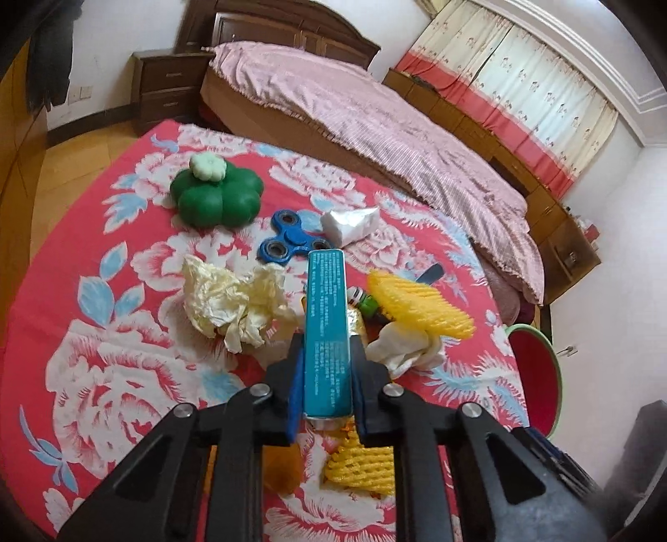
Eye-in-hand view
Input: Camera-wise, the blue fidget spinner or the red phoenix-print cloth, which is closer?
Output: red phoenix-print cloth
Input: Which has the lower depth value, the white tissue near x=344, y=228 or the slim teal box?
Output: slim teal box
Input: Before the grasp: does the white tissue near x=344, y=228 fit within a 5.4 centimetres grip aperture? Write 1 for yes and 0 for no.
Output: 1
